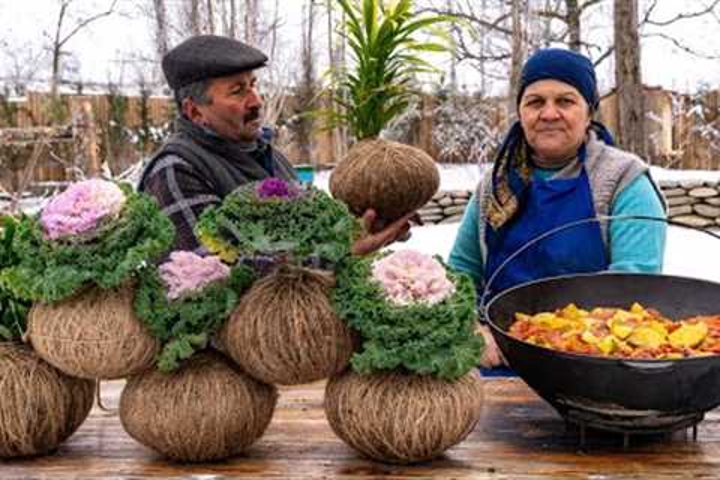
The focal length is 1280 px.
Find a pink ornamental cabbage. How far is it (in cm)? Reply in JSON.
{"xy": [81, 207], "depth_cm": 225.1}
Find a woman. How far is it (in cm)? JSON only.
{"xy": [557, 189], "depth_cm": 296.0}
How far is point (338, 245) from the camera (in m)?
2.181
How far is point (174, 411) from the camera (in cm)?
224.6
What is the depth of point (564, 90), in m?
2.904
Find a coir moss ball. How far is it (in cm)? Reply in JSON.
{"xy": [197, 410], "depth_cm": 225.0}
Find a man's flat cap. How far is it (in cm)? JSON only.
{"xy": [209, 59], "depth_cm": 281.7}
